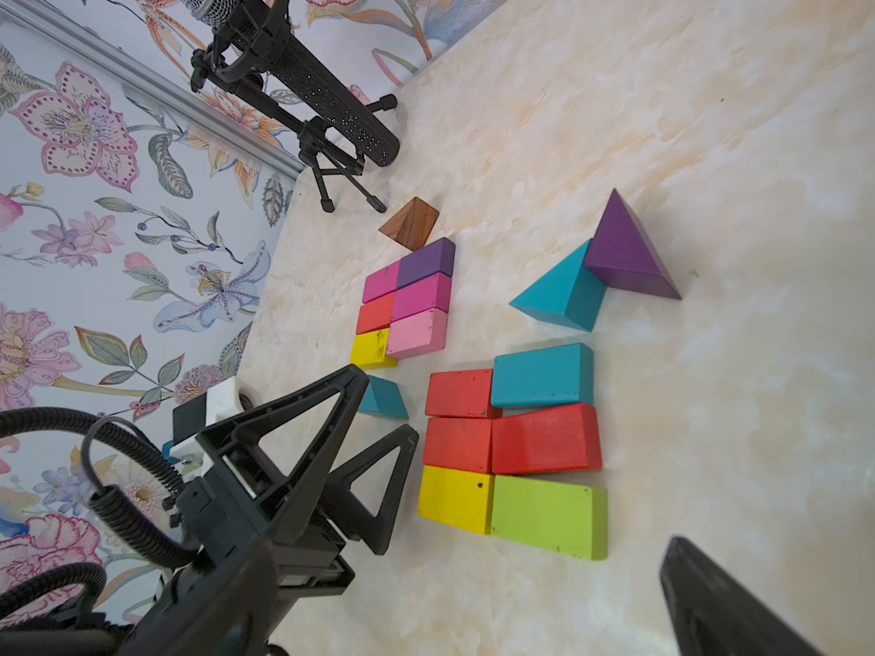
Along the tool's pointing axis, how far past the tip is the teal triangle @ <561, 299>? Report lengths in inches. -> about 5.3 inches
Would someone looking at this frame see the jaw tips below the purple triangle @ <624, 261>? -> yes
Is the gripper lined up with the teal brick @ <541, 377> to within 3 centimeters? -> no
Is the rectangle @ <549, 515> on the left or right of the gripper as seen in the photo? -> right
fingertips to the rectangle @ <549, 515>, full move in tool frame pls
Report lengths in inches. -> right 1.5 inches; down 2.8 inches; forward 3.0 inches
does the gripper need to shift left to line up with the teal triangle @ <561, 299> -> no
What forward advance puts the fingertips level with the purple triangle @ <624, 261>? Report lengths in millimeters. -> about 124 millimeters
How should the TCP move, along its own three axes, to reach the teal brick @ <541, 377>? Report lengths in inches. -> right 1.6 inches; down 1.1 inches; forward 5.0 inches
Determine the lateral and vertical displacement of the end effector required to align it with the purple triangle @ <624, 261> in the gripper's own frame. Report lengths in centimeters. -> right 7.4 centimeters; up 3.4 centimeters
